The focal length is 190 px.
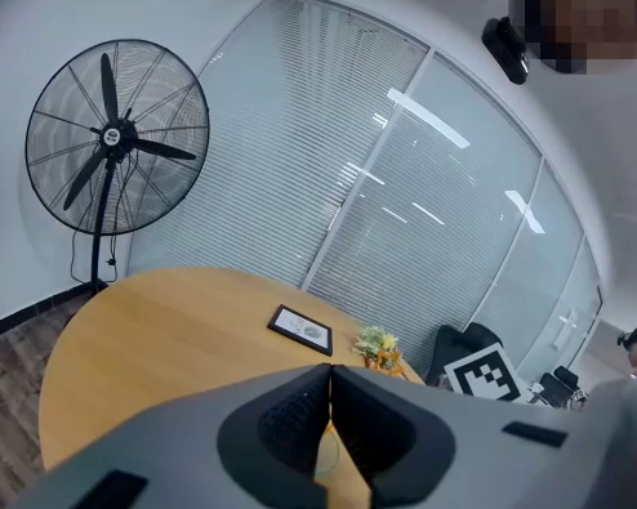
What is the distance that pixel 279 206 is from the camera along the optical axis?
937mm

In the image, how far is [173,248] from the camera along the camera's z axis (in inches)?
37.74

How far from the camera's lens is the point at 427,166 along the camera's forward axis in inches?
35.64

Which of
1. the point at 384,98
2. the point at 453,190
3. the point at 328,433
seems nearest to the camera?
the point at 328,433

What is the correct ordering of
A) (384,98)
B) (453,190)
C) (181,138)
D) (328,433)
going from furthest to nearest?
1. (453,190)
2. (384,98)
3. (181,138)
4. (328,433)

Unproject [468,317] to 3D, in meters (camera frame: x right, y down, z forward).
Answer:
(0.999, 0.406, 1.050)

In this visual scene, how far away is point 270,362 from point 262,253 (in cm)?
65.6

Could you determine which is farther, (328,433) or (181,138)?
(181,138)

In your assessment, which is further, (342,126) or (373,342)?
(342,126)

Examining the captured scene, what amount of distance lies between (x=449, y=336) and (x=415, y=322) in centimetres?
23.6

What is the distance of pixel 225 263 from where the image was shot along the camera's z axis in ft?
3.200

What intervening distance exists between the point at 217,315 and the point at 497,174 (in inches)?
61.88

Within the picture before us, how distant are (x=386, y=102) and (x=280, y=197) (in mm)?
747

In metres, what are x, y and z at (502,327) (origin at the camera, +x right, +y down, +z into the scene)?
(1.394, 0.533, 1.065)

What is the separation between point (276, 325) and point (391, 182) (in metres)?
0.845

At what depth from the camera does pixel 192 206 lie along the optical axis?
0.925 meters

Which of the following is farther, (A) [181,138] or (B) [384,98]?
(B) [384,98]

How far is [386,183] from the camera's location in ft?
3.025

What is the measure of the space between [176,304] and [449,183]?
4.203 ft

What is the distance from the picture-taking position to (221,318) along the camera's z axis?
0.450 meters

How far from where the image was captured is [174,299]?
418 millimetres

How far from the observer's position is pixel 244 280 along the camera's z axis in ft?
2.396

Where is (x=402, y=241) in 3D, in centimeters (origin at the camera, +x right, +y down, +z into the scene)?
(44.1, -7.2, 96.9)
